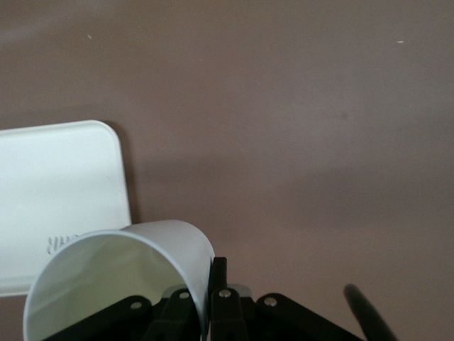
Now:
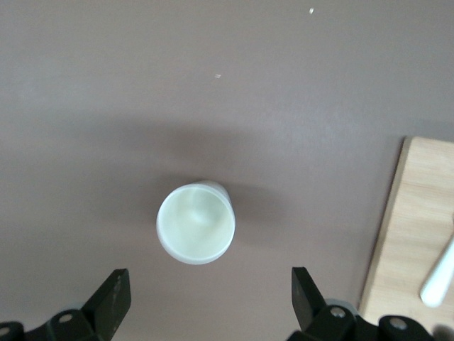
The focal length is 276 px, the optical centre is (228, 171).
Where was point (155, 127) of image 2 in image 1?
[353, 110]
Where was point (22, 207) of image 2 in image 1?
[237, 231]
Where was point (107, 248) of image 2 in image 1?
[332, 244]
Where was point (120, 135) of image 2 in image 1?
[320, 129]
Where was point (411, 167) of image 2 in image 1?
out of view
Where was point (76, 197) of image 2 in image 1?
[290, 204]
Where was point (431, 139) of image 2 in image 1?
out of view
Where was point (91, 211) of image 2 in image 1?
[308, 212]
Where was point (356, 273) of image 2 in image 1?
out of view
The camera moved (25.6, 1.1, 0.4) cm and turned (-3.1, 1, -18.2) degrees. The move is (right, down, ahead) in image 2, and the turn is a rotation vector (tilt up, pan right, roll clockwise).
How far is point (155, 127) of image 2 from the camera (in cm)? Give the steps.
Match in image 1: (353, 110)
Lens distortion: small
Without the rotation = (353, 110) rotated by (3.1, -1, 18.2) degrees = (364, 137)
Parallax in x = 364 - 155 = 209 px
Pixels from centre = 364 - 228 = 136 px
Depth = (focal length * move right - pixels from centre * move ahead) / parallax = (276 * 25.6 - 136 * 0.4) / 209 = (7065.6 - 54.4) / 209 = 7011.2 / 209 = 33.5 cm
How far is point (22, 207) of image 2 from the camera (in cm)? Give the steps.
Match in image 1: (237, 231)
Lens distortion: small
Without the rotation = (237, 231) rotated by (3.1, -1, 18.2) degrees = (216, 215)
Parallax in x = 216 - 22 = 194 px
Pixels from centre = 216 - 228 = -12 px
Depth = (focal length * move right - pixels from centre * move ahead) / parallax = (276 * 25.6 - (-12) * 0.4) / 194 = (7065.6 - (-4.8)) / 194 = 7070.4 / 194 = 36.4 cm
